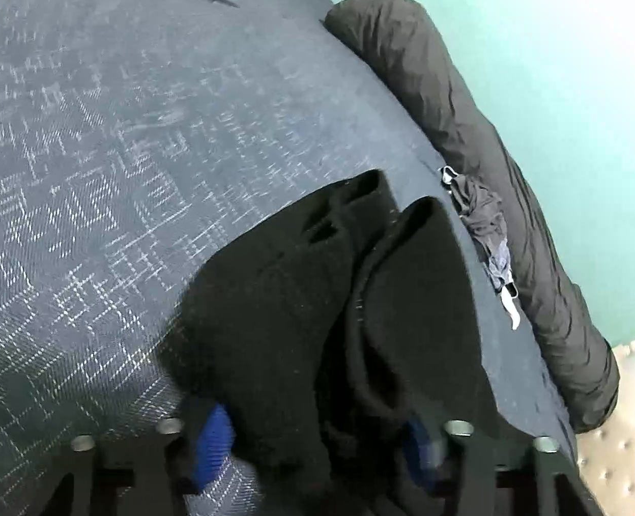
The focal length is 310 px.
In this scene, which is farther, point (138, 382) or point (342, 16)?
point (342, 16)

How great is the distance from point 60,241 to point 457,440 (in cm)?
14.3

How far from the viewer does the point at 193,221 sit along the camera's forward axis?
0.468 feet

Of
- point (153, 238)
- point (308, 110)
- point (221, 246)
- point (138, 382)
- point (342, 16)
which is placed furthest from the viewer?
point (342, 16)

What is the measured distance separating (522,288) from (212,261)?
916mm

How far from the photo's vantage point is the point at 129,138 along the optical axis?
0.131m

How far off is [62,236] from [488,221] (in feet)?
2.334

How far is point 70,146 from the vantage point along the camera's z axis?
10.3 centimetres

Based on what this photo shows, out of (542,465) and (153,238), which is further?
(153,238)

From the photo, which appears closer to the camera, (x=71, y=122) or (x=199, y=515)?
(x=199, y=515)

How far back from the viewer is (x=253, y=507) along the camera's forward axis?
0.328 ft

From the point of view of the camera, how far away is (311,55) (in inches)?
17.29

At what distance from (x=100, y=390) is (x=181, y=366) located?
0.114ft

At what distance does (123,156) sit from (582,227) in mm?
1321

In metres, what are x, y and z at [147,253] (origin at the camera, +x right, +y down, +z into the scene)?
(-0.070, -0.003, 0.118)

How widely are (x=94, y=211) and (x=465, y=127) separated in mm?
814

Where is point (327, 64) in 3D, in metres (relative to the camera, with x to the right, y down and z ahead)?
(0.018, -0.334, 0.472)

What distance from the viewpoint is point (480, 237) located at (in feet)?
1.986

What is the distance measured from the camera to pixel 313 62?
0.421m

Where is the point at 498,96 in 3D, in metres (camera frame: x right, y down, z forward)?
(0.603, -0.556, 0.834)

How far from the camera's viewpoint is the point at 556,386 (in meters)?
0.845

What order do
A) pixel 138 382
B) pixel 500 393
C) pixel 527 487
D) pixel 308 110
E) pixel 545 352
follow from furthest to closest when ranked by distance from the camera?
1. pixel 545 352
2. pixel 500 393
3. pixel 308 110
4. pixel 138 382
5. pixel 527 487

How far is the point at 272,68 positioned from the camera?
0.995 feet
